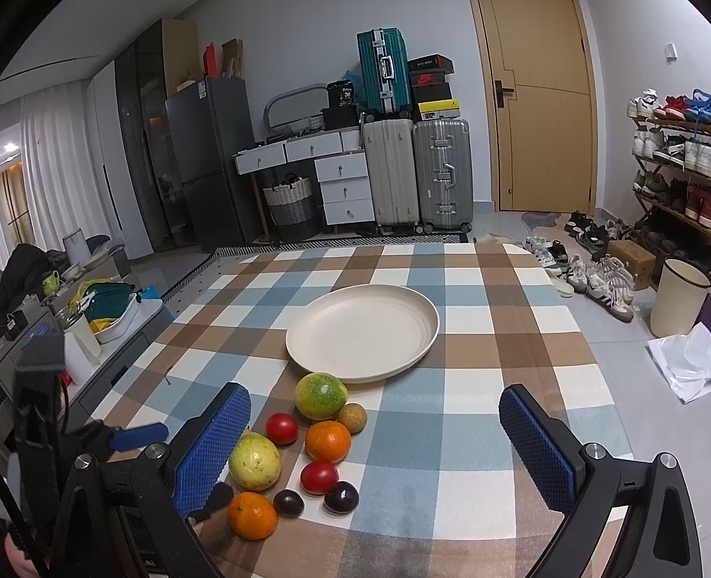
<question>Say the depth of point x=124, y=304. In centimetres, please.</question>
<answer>77.0 cm</answer>
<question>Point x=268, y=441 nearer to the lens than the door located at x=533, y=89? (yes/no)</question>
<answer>yes</answer>
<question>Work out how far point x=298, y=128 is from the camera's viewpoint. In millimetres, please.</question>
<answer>2236 mm</answer>
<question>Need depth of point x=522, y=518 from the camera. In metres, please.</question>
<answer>0.162 m</answer>
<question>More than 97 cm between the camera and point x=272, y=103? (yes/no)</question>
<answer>yes</answer>
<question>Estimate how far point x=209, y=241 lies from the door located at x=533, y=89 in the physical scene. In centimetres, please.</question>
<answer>302.3 cm</answer>
